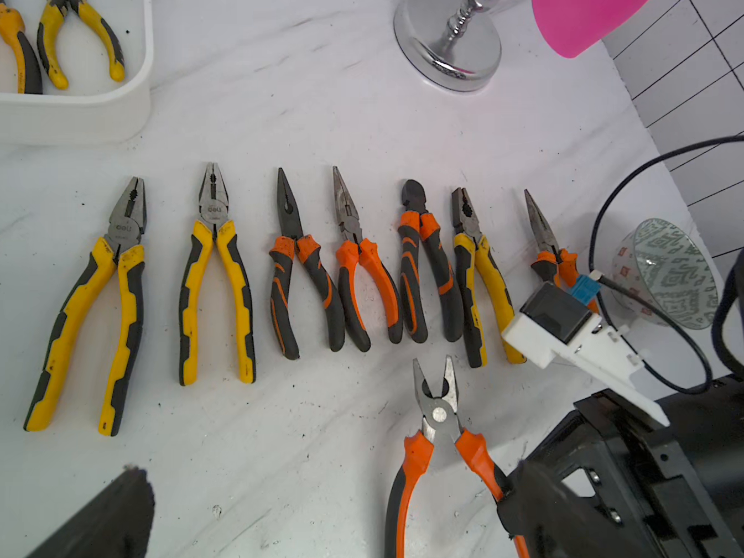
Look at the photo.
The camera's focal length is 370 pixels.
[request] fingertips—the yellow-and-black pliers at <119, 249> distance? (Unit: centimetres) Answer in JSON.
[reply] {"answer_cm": 24.1}
